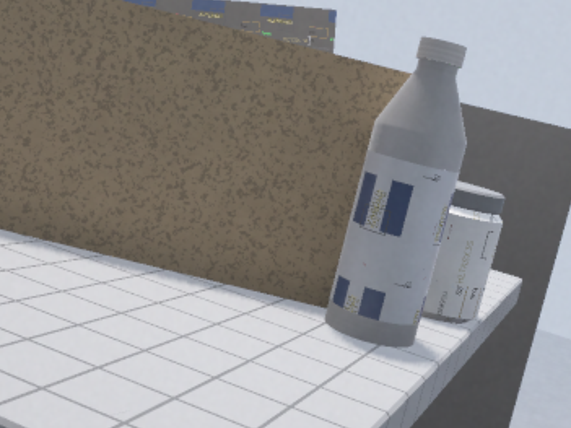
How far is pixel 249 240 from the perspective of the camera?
59.7 cm

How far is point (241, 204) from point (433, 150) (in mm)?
141

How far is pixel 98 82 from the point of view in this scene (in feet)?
1.92

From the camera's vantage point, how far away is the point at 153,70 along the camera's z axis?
58.2cm

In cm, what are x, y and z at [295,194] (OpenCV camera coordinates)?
(0.7, -1.4, 59.2)

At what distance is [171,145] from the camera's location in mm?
589

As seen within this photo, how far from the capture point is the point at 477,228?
2.082 feet

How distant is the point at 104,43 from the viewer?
58.0 cm

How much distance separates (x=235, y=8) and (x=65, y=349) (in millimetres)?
365

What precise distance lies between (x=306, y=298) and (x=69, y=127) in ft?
0.65

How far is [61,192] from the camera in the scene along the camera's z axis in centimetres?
59.5

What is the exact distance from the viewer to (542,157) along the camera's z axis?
1.28 m

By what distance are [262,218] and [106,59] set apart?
15.0cm

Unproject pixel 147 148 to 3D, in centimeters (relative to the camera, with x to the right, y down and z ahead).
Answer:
(-9.3, -4.4, 58.9)

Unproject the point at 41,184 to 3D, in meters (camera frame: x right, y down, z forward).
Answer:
(-0.165, -0.020, 0.594)

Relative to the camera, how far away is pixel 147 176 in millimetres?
592
